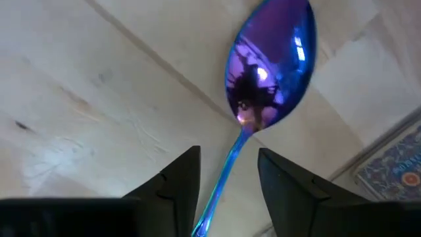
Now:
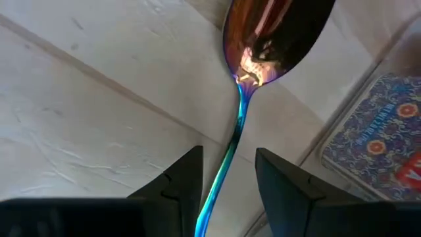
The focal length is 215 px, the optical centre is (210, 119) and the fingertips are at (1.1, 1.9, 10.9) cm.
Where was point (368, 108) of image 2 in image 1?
[411, 142]
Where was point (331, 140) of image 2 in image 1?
[368, 163]
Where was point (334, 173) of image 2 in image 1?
[364, 192]
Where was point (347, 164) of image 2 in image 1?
[379, 188]
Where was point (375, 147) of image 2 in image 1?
[409, 179]
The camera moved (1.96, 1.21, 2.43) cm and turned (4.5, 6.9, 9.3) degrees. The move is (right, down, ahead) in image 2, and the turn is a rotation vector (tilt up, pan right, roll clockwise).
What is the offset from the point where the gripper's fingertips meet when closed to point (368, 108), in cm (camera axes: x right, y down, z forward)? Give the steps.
Same point in image 1: (411, 142)
Lens distortion: small
Without the rotation = (411, 142) rotated by (-4.5, -6.9, -9.3) degrees = (370, 128)
Disparity in y = 128 − 108 = 20 px
Pixels from centre = 128 − 119 = 9 px
Depth = (focal length × move down − pixels from centre × move ahead) / disparity = (215 × 1.21 − 9 × 2.43) / 20 = (260.15 − 21.87) / 20 = 238.28 / 20 = 11.9 cm
Right of the camera = (x − centre x) × depth / focal length = (368 − 210) × 11.9 / 215 = 8.7 cm
Down from the camera = (y − centre y) × depth / focal length = (108 − 119) × 11.9 / 215 = -0.6 cm
Offset = (right, down, depth) − fingertips = (8.7, -0.6, 11.9) − (1.1, 1.9, 10.9) = (7.6, -2.5, 1.0) cm
Would closing now pinch that exact spot? no
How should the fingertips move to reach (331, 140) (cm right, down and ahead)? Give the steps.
Same point in image 1: (368, 163)
Lens distortion: small
Without the rotation = (368, 163) rotated by (-4.5, -6.9, -9.3) degrees = (339, 154)
Disparity in y = 154 − 140 = 14 px
Pixels from centre = 154 − 119 = 35 px
Depth = (focal length × move down − pixels from centre × move ahead) / disparity = (215 × 1.21 − 35 × 2.43) / 14 = (260.15 − 85.05) / 14 = 175.1 / 14 = 12.5 cm
Right of the camera = (x − centre x) × depth / focal length = (331 − 210) × 12.5 / 215 = 7.0 cm
Down from the camera = (y − centre y) × depth / focal length = (140 − 119) × 12.5 / 215 = 1.2 cm
Offset = (right, down, depth) − fingertips = (7.0, 1.2, 12.5) − (1.1, 1.9, 10.9) = (5.9, -0.7, 1.6) cm
Would closing now pinch that exact spot? no
